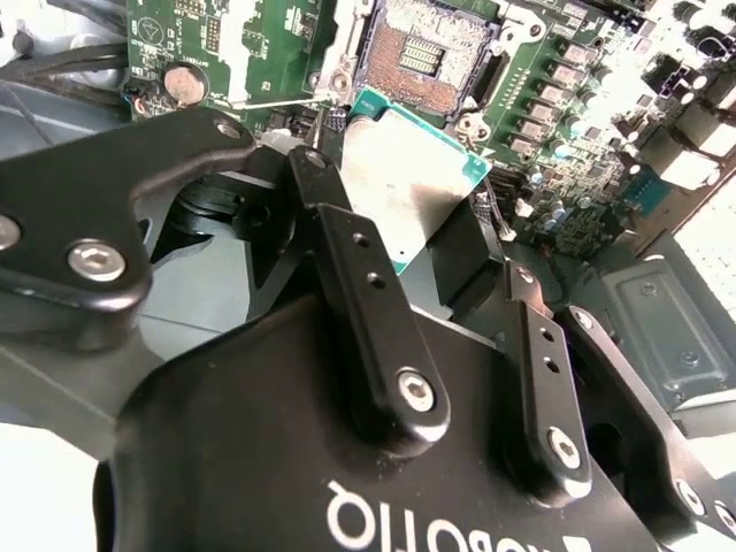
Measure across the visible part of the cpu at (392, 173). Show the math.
Actual span ≈ 4.4 cm
Edges: (345, 132), (446, 219)
Span in pixels = √((446 - 345)² + (219 - 132)²) = 133 px
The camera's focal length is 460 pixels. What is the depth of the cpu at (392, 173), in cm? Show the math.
Depth = focal length · actual span / span in pixels = 460 · 4.4 / 133 = 15.2 cm
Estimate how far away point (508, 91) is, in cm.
23.7
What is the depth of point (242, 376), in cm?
6.6
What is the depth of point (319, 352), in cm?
7.6
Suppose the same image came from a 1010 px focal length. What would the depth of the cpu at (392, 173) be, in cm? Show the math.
Depth = focal length · actual span / span in pixels = 1010 · 4.4 / 133 = 33.4 cm
